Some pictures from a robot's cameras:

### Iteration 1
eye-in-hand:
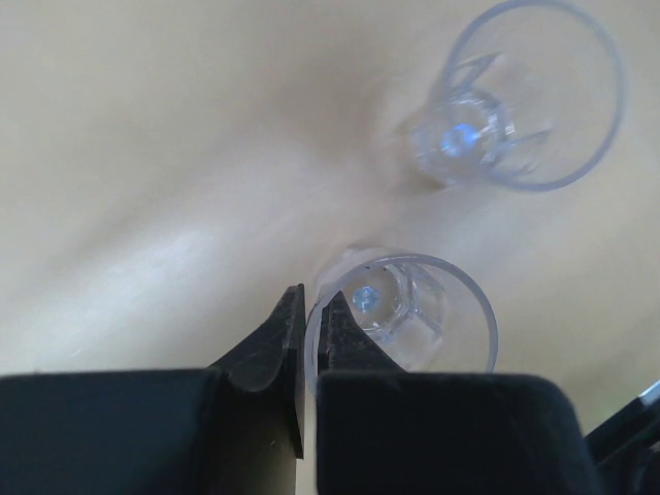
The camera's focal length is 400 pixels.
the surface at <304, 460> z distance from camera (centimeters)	20.5

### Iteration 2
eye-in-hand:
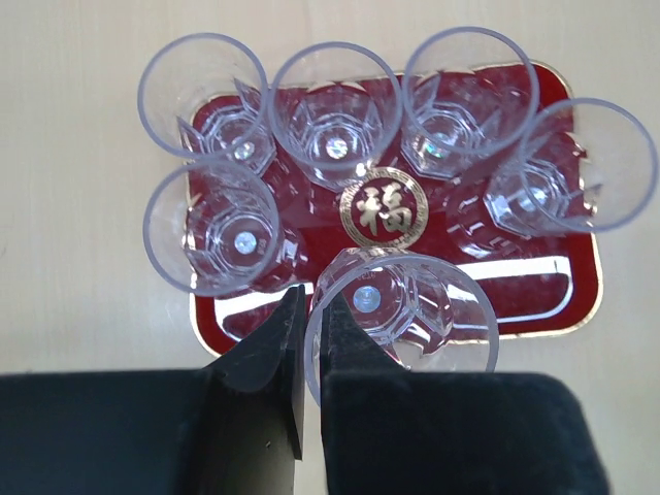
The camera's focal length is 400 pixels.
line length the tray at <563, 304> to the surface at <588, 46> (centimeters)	17.2

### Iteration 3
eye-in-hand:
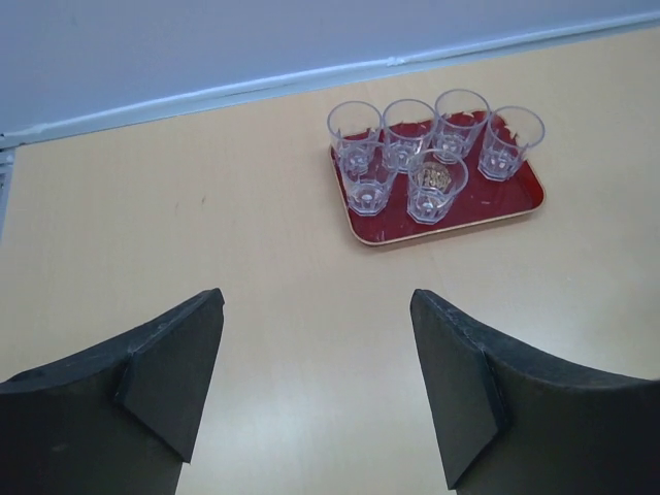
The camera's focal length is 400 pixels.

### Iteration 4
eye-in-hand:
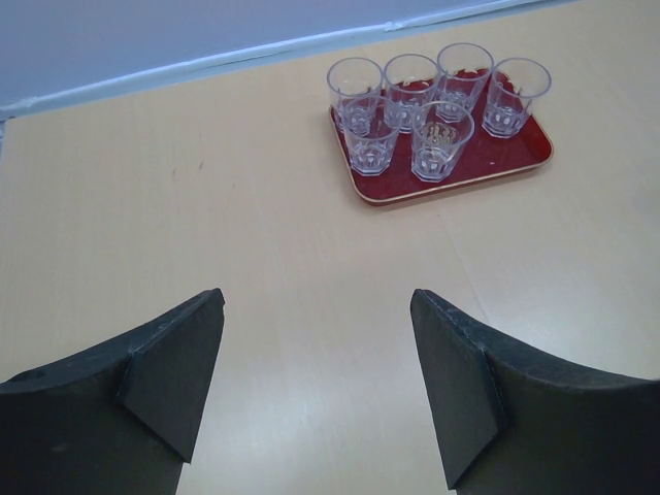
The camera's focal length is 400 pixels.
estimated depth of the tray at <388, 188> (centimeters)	46.4
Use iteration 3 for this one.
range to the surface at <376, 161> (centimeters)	49.1
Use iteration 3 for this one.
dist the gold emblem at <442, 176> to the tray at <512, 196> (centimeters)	8.7
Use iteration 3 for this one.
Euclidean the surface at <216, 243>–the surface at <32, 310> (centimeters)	21.4
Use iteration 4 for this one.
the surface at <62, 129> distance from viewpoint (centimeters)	53.0
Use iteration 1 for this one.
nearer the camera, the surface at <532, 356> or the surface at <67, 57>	surface at <67, 57>
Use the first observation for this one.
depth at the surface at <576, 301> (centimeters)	21.3
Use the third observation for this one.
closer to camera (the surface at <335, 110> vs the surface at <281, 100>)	surface at <335, 110>
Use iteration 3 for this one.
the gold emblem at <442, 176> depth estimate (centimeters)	50.7
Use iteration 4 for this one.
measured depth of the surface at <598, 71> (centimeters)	54.1
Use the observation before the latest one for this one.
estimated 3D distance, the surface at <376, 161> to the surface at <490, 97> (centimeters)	22.3
